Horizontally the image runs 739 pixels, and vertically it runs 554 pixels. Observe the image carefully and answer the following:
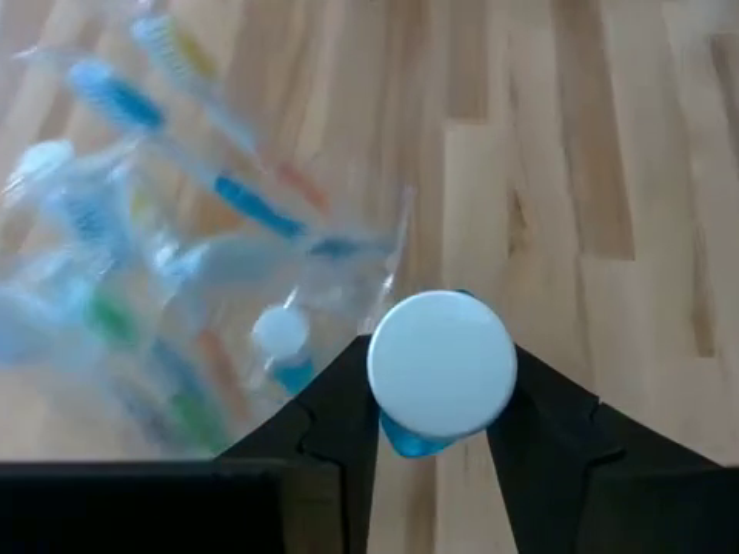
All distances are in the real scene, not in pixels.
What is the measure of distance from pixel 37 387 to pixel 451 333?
29.7cm

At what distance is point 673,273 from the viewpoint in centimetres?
32.6

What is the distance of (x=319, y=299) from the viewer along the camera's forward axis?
12.27 inches

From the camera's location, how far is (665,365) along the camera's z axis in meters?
0.30

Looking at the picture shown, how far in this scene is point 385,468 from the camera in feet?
0.90

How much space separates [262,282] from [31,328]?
0.14 metres

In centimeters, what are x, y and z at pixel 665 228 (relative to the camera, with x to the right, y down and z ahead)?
(20.6, -3.4, 33.8)

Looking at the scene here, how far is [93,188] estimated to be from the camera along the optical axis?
336 millimetres

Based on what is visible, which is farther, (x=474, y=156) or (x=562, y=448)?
(x=474, y=156)

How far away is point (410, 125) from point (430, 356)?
1.032 feet

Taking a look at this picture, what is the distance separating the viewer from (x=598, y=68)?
390 mm

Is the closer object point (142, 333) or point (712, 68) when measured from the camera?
point (142, 333)

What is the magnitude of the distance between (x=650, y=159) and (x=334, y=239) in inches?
9.45

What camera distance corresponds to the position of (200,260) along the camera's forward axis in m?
0.32

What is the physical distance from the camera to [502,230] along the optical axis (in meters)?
0.33

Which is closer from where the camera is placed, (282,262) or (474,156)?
(282,262)

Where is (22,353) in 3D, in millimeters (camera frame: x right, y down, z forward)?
(-202, 44, 294)

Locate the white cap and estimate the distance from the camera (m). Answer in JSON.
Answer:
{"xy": [439, 367], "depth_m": 0.074}
